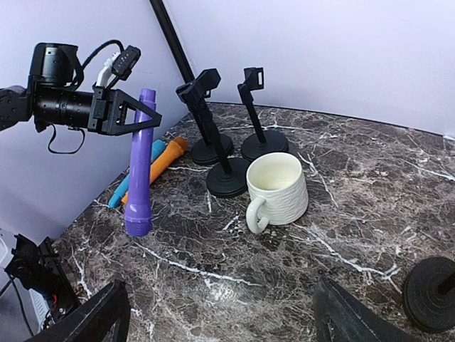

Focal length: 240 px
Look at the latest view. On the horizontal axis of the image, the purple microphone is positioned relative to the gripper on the left.
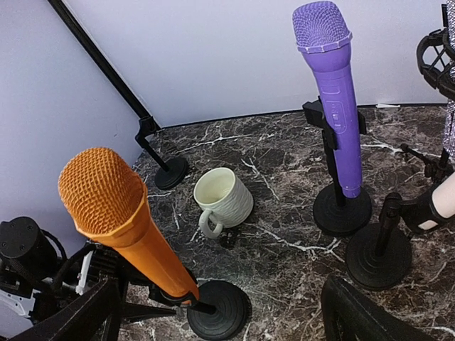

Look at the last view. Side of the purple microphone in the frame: right.
